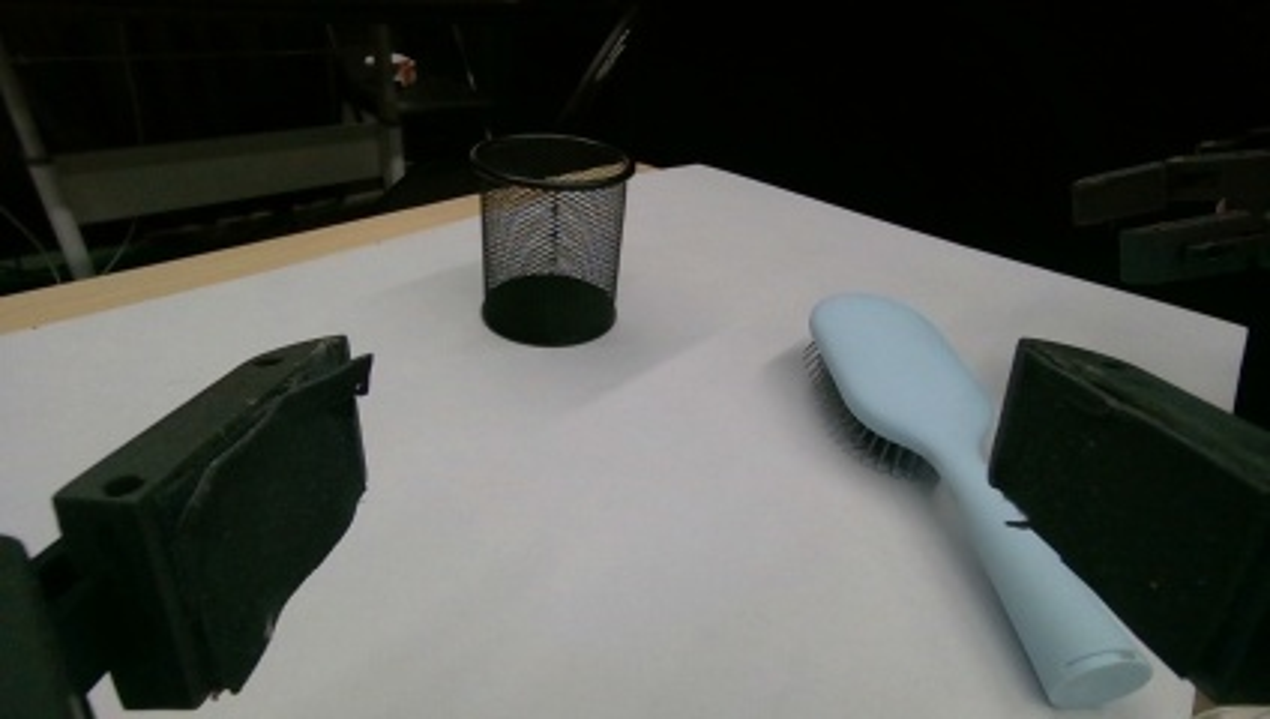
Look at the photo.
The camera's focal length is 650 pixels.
**Question:** Which one is more in the foreground, the brush or the handle? Reply in plain English.
**Answer:** When the brush and the handle are compared by distance to the camera, the closer is the handle.

